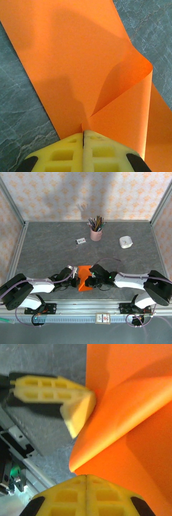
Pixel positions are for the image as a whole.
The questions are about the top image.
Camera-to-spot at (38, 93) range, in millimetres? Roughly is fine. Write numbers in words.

Eighty-six millimetres.

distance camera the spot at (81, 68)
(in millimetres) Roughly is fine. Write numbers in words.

One hundred three millimetres.

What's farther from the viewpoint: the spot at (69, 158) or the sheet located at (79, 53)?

The sheet located at (79, 53).

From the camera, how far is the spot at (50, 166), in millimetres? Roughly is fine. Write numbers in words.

Fifty-nine millimetres.

